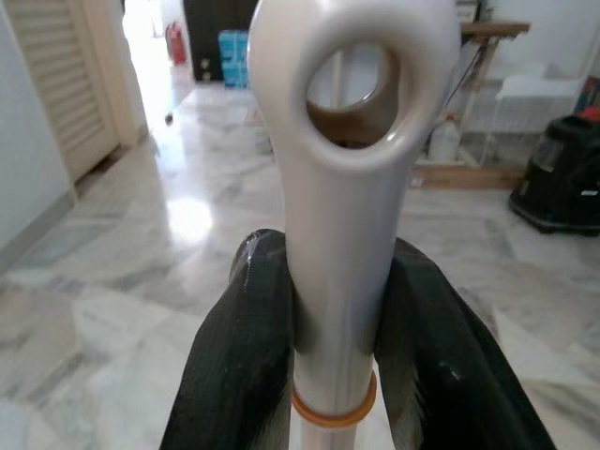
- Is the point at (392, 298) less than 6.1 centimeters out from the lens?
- no
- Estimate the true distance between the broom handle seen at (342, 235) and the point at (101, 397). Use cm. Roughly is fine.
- 100 centimeters
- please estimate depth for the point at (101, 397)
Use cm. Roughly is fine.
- 86 centimeters
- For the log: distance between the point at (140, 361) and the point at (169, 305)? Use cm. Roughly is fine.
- 19 centimeters
